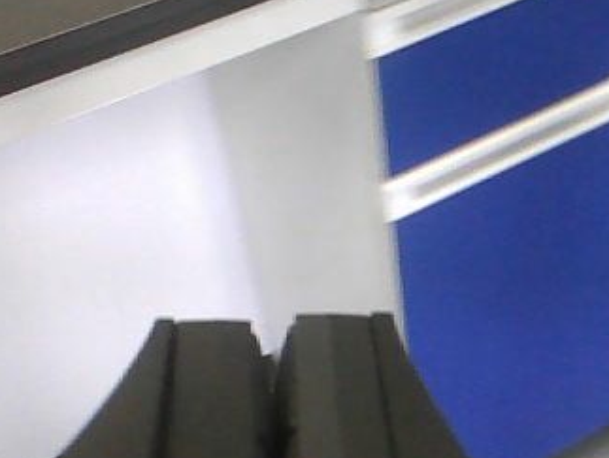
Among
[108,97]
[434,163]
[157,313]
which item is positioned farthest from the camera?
[157,313]

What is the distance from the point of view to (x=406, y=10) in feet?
1.94

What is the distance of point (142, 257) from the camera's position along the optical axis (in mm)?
1066

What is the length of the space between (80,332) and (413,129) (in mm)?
598

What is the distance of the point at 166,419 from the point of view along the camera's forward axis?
0.317ft

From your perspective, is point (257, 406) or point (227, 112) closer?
point (257, 406)

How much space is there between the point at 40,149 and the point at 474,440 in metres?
0.53

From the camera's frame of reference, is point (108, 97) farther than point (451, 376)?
No

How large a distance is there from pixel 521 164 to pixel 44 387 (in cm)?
67.8

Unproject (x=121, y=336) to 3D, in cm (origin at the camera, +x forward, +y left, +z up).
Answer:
(114.2, 22.3, -13.1)

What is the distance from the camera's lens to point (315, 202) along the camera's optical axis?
0.81 metres

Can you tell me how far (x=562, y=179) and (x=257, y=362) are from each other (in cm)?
68.8

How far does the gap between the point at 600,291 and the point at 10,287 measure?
608 mm

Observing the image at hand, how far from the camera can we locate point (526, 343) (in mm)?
873

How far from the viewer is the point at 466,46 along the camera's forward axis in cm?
63.2

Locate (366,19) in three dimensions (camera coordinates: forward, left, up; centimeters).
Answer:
(58.0, -4.0, 13.2)

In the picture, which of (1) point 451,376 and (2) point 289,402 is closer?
(2) point 289,402

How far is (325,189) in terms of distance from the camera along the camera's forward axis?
780mm

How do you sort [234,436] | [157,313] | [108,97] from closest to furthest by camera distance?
[234,436], [108,97], [157,313]

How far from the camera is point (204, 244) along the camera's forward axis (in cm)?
109.6

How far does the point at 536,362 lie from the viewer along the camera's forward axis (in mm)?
906

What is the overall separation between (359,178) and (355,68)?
0.11 meters

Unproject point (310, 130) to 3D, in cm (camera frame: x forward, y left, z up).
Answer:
(74.8, -0.5, 7.9)
